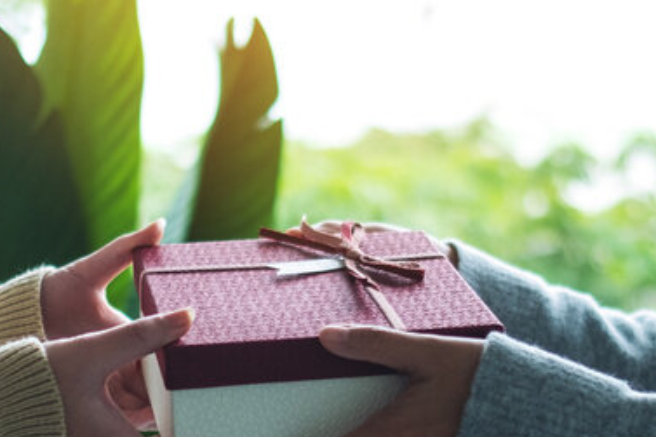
### How long do you think the maroon box lid located at <293, 309> is? Round it. Answer in a sentence.
Tip to tip, the maroon box lid located at <293, 309> measures about 17 cm.

